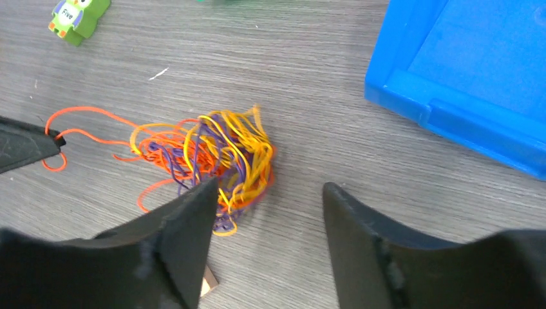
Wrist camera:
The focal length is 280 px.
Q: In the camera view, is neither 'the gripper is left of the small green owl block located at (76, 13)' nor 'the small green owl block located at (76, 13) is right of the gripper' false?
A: no
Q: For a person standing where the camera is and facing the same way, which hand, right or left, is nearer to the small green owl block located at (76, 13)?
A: left
